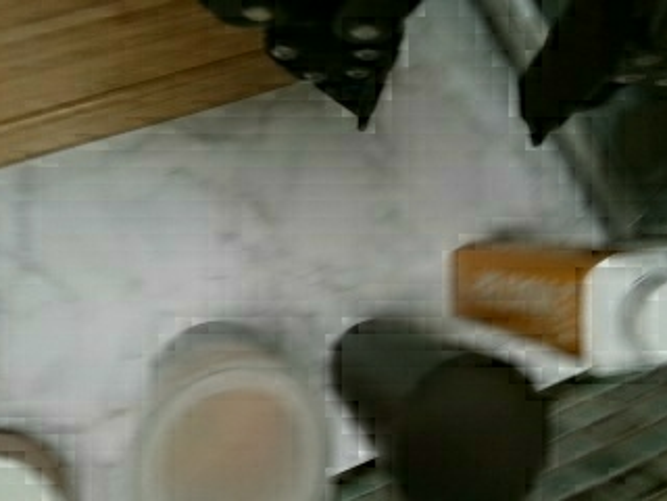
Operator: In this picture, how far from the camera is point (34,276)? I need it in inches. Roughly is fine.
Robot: 17 inches
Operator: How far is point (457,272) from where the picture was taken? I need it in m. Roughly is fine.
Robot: 0.48 meters
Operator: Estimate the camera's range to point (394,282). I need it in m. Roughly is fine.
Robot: 0.48 meters
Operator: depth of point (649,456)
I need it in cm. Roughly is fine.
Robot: 40 centimeters
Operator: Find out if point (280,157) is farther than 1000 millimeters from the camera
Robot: no
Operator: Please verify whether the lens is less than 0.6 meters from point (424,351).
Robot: yes
